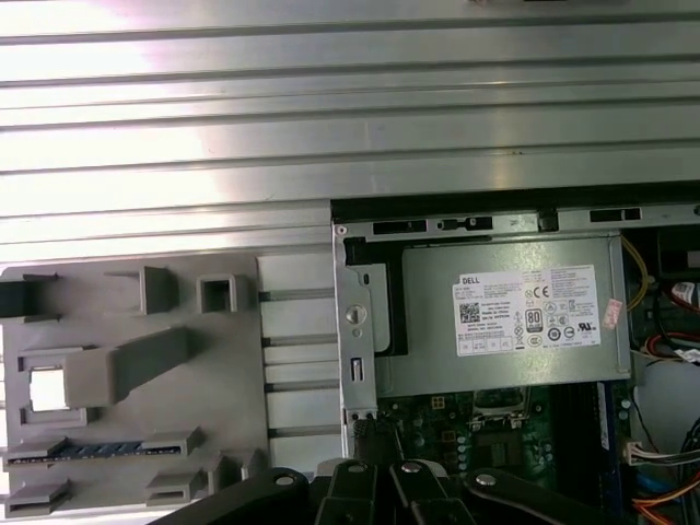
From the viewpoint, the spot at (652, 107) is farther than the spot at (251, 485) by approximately 29.8 centimetres.
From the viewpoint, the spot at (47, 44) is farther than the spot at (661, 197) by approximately 16.1 centimetres.
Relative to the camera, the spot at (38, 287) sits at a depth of 36.7 centimetres.
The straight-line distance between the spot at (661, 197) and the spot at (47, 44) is 48.8 centimetres.
